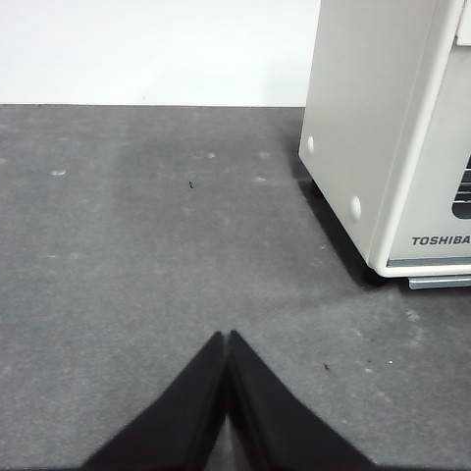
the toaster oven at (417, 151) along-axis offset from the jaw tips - 151 mm
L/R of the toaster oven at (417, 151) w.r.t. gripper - right
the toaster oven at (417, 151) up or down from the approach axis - up
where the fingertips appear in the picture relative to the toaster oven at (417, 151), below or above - below
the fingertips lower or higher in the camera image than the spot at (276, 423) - higher
